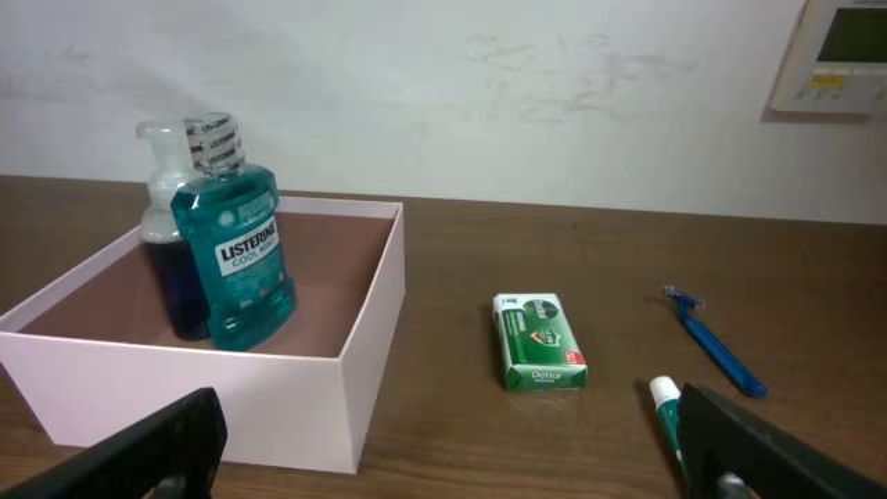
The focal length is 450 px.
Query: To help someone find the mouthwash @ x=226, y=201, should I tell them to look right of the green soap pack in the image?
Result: no
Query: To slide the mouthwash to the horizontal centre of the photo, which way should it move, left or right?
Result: right
